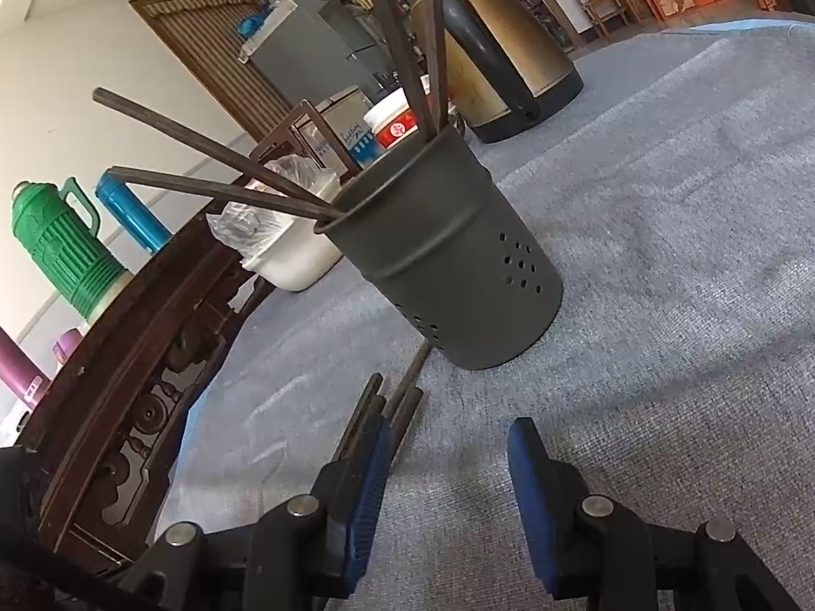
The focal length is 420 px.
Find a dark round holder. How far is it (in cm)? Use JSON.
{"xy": [428, 229], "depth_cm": 15.3}
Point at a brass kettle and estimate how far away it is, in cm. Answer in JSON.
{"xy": [511, 75], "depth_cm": 35.8}
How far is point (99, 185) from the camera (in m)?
0.568
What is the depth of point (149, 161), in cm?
159.0
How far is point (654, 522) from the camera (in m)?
0.100
